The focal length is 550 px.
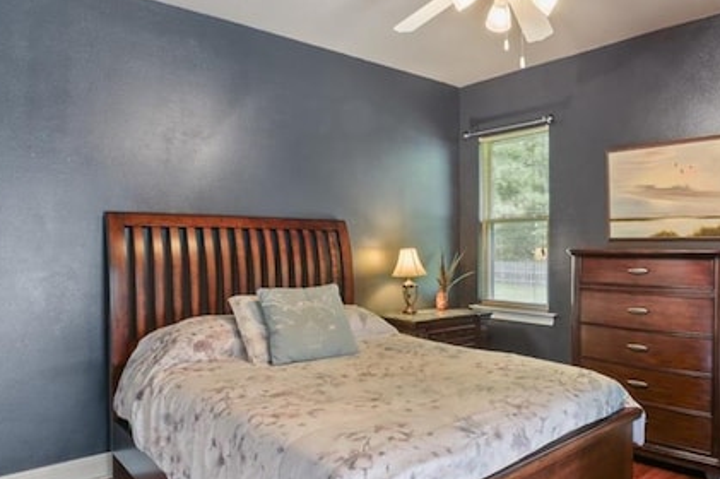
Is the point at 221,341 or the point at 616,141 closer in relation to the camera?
the point at 221,341

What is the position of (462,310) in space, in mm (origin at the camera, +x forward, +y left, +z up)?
(4398, -838, -576)

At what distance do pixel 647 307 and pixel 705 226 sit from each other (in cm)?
70

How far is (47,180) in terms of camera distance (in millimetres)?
3022

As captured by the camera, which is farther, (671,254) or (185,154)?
(185,154)

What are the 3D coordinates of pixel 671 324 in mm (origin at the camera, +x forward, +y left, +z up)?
(2953, -1758, -478)

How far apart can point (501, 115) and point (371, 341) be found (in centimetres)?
236

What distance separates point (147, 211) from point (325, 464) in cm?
225

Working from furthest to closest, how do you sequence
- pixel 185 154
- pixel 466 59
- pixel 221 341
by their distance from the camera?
1. pixel 466 59
2. pixel 185 154
3. pixel 221 341

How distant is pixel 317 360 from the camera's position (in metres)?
2.81

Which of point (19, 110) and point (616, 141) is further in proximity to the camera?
point (616, 141)

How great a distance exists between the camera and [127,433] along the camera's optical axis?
280cm

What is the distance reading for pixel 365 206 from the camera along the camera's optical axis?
4.25 metres

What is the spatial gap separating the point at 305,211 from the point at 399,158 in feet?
3.26

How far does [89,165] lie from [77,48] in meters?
0.61

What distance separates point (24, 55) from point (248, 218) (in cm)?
141

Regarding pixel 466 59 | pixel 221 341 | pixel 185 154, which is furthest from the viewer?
pixel 466 59

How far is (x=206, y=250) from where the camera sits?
3386 millimetres

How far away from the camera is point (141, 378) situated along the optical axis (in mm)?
2679

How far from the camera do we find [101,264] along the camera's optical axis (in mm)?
3163

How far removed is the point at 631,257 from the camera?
311 cm

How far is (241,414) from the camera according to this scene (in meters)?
1.94

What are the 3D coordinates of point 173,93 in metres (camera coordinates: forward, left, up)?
(3.42, 1.09, 0.86)
